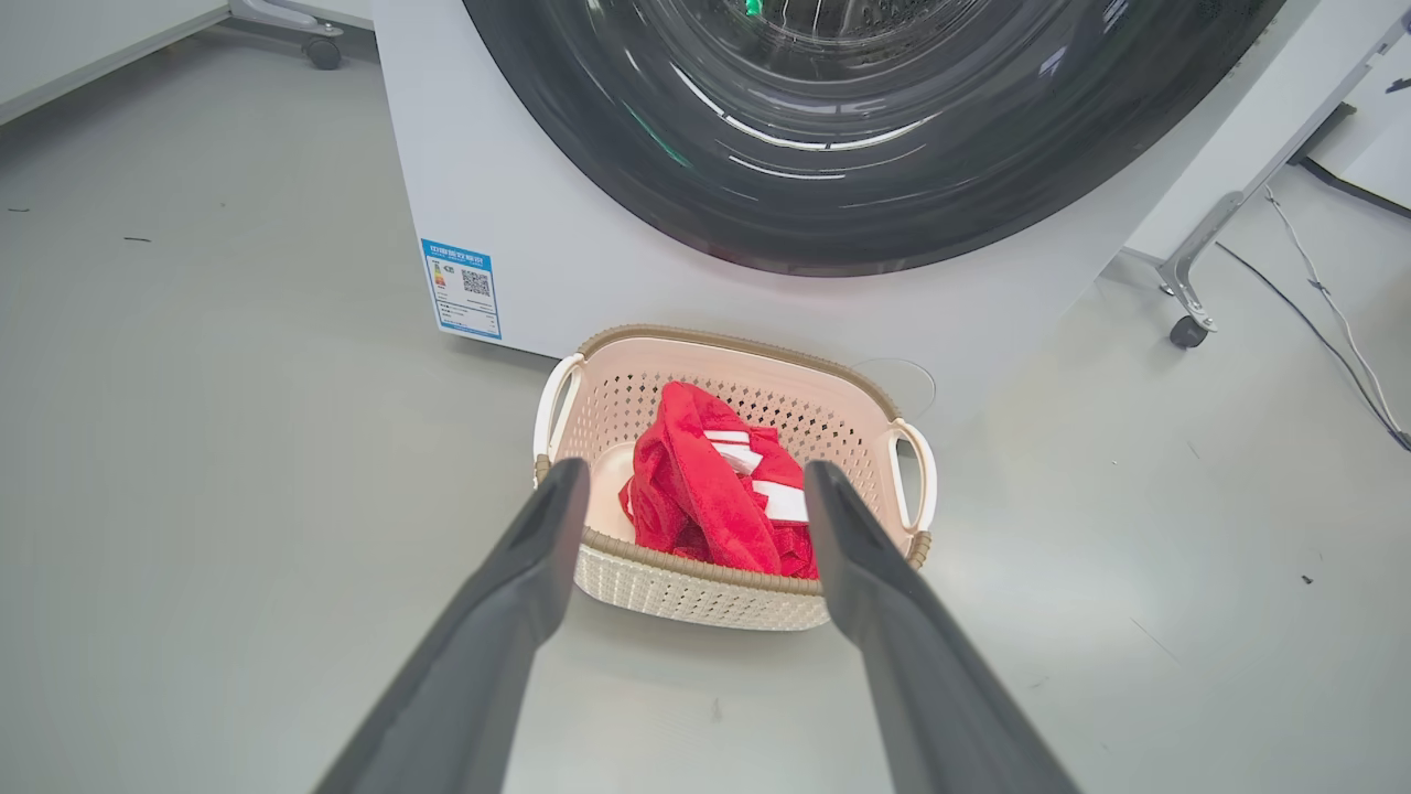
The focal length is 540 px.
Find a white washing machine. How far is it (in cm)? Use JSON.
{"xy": [844, 180], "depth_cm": 37.7}
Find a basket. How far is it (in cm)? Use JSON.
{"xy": [790, 393], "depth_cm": 52.0}
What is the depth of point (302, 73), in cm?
94.7
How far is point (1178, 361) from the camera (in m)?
0.964
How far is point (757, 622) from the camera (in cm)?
41.2
